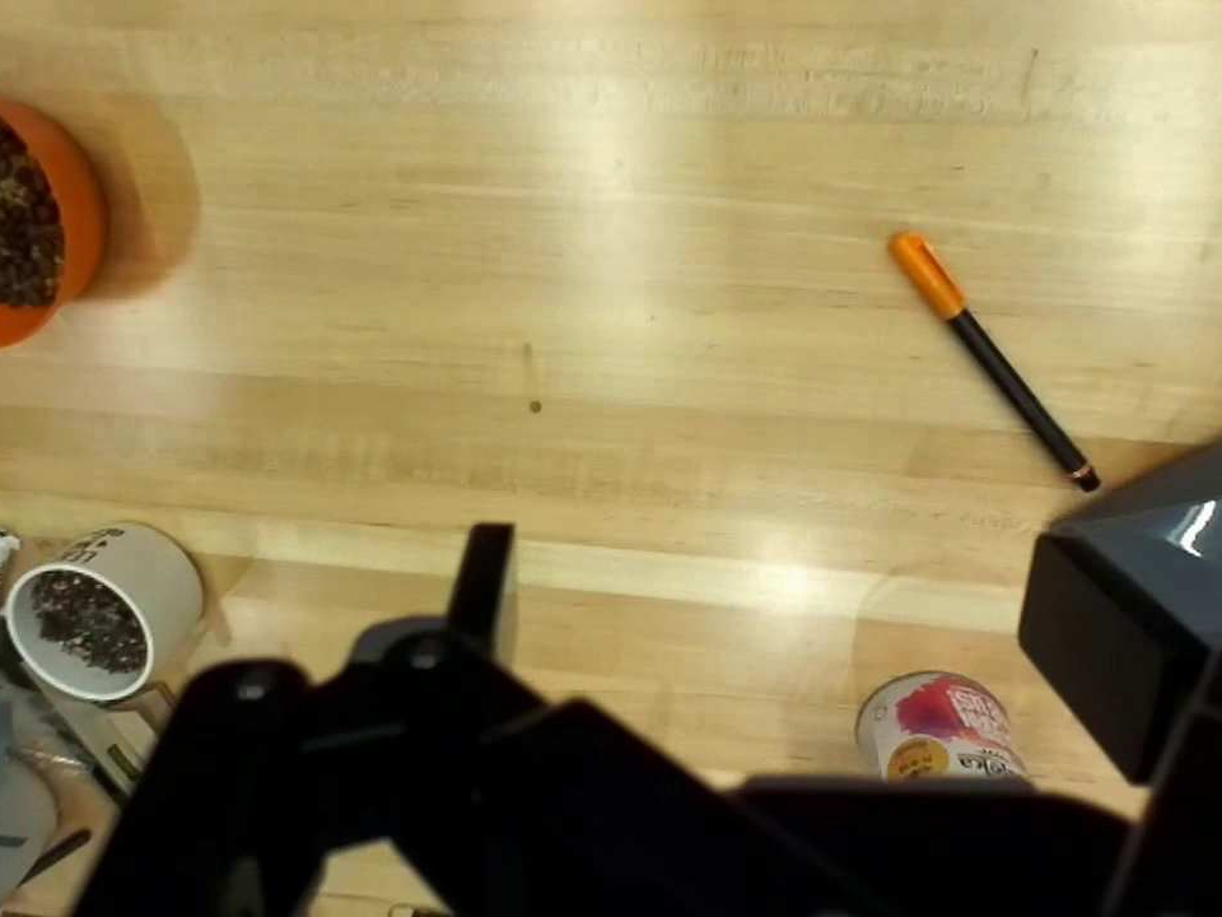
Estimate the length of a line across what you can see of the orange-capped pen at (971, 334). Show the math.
Real span ~ 14.6 cm
Edges: (897, 235), (1089, 492)
Apparent span = sqrt((1089 - 897)**2 + (492 - 235)**2) = 321 px
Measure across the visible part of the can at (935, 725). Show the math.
Real span ~ 7.4 cm
Edges: (854, 727), (1008, 724)
Apparent span = sqrt((1008 - 854)**2 + (727 - 724)**2) = 154 px
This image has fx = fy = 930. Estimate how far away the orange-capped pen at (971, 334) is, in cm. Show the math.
Depth = focal length * real span / apparent span = 930 * 14.6 / 321 = 42.3 cm
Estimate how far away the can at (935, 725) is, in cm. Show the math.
Depth = focal length * real span / apparent span = 930 * 7.4 / 154 = 44.7 cm
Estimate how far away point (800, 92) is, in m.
0.380
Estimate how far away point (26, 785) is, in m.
0.567
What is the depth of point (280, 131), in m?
0.415
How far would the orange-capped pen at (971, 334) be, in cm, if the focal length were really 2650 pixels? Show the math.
Depth = focal length * real span / apparent span = 2650 * 14.6 / 321 = 120.5 cm
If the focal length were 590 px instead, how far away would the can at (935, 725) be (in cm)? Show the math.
Depth = focal length * real span / apparent span = 590 * 7.4 / 154 = 28.4 cm
